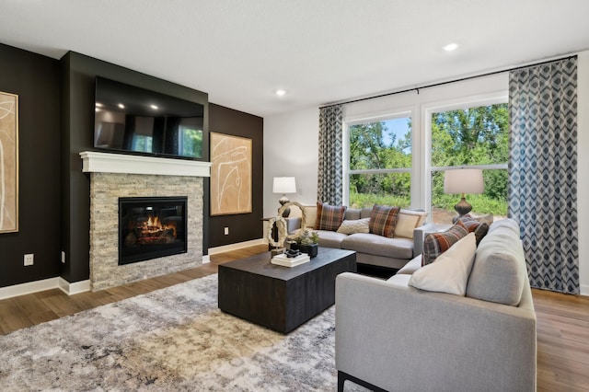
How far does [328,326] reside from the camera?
2.47 meters

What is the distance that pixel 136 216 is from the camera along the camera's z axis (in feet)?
12.3

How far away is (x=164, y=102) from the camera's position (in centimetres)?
392

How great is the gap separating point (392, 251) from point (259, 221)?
3079 mm

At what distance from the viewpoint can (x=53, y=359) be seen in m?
1.99

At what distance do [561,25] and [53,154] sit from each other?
5212 mm

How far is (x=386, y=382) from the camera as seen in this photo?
58.1 inches

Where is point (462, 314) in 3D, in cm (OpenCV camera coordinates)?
(71, 50, 128)

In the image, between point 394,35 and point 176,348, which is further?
point 394,35

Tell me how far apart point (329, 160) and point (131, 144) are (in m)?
2.89

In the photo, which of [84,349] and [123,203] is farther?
[123,203]

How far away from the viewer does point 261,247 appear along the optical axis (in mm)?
5609

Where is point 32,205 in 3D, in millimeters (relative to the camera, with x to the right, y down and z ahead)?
(-2804, 103, 3256)

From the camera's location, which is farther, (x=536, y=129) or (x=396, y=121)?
(x=396, y=121)

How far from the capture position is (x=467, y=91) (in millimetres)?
3941

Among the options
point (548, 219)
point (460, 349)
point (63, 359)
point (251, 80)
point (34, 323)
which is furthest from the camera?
point (251, 80)

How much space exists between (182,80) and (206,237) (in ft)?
7.45

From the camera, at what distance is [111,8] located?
8.05 ft

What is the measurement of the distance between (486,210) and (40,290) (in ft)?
17.6

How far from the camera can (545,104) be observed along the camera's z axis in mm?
3381

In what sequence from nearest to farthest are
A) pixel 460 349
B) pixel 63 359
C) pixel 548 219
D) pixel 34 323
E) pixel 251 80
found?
pixel 460 349 < pixel 63 359 < pixel 34 323 < pixel 548 219 < pixel 251 80

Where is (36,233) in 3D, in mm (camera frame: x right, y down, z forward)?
(-2791, 403, 3287)

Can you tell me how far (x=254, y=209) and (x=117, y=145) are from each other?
9.39 feet
